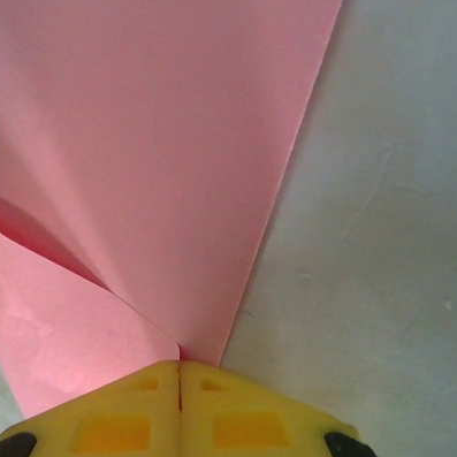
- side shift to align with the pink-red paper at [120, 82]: 0.4 in to the left
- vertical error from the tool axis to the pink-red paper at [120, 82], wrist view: 2.3 in up
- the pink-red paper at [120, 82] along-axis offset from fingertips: 0.8 in
